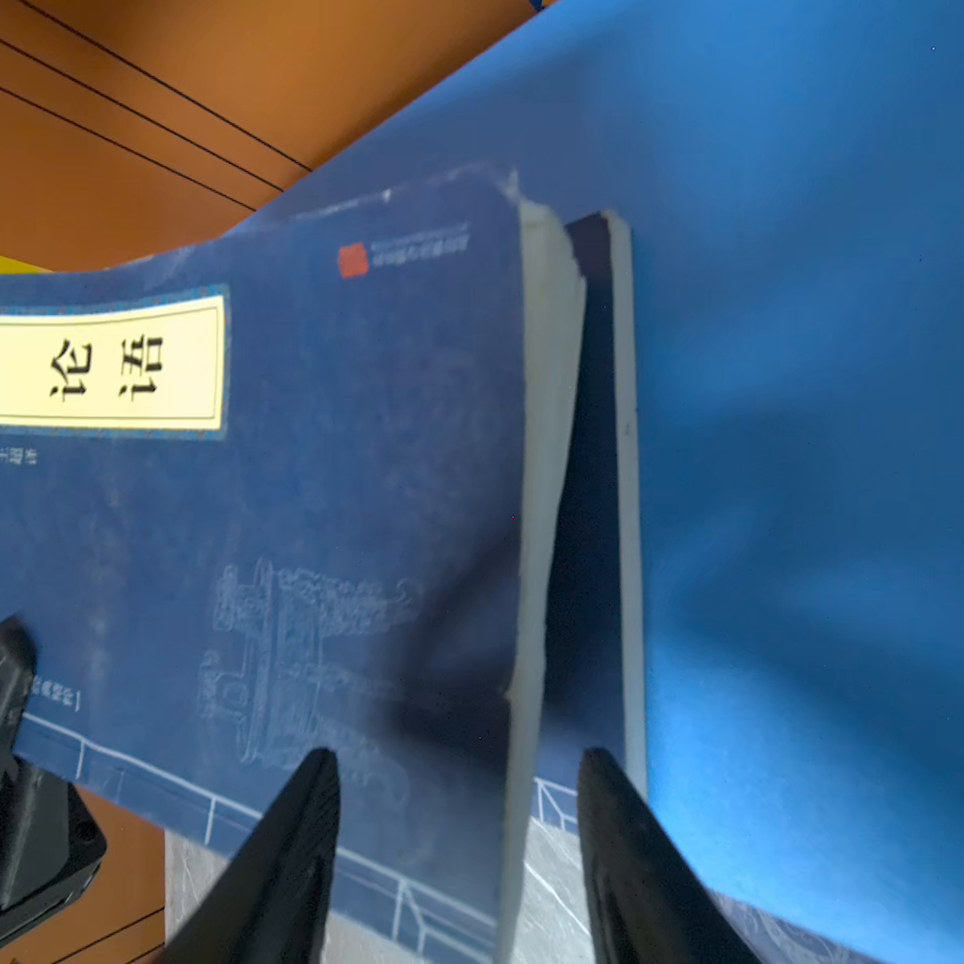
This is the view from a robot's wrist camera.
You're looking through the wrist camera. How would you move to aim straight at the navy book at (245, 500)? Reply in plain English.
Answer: To face the navy book at (245, 500) head-on, the hand should translate 0.048 m to the left and 0.023 m up.
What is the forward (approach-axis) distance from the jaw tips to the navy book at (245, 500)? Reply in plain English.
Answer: In the gripper's forward direction, the gap from the tips to the navy book at (245, 500) measures 0.050 m.
